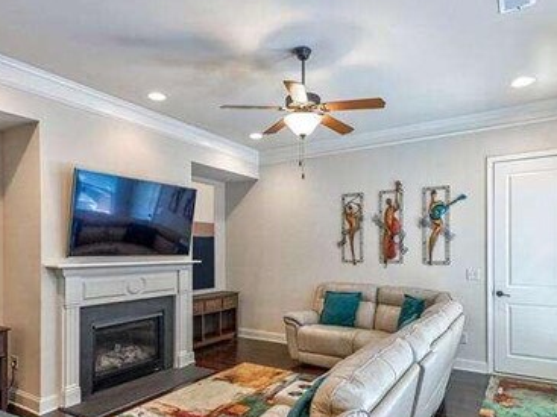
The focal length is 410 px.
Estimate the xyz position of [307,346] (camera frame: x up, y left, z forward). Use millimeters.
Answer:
(-1660, -344, 4748)

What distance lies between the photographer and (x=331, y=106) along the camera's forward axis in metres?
3.07

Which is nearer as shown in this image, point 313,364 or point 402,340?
point 402,340

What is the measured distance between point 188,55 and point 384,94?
194 cm

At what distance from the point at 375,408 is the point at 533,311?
374cm

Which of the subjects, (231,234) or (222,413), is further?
(231,234)

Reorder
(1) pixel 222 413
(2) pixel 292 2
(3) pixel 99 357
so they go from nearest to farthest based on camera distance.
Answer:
(2) pixel 292 2 < (1) pixel 222 413 < (3) pixel 99 357

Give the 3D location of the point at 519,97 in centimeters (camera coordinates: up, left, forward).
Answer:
(110, -245, 429)

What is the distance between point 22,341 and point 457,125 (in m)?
5.11

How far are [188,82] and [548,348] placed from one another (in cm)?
451

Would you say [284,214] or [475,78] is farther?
[284,214]

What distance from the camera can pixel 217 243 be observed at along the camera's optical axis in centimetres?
665

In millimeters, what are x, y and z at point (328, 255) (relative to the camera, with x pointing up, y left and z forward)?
(-683, -704, 5725)

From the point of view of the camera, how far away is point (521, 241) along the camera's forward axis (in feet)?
14.6

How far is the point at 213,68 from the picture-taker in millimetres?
3592

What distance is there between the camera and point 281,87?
13.1 ft

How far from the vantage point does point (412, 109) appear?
4.65 meters

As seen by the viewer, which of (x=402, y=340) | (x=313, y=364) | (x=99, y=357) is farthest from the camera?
(x=313, y=364)

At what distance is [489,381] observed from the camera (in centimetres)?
421

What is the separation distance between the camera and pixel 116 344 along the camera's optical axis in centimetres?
420

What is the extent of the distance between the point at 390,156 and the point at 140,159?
306 cm

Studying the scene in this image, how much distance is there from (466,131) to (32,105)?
14.7 feet

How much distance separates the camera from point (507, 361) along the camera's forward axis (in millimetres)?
4395
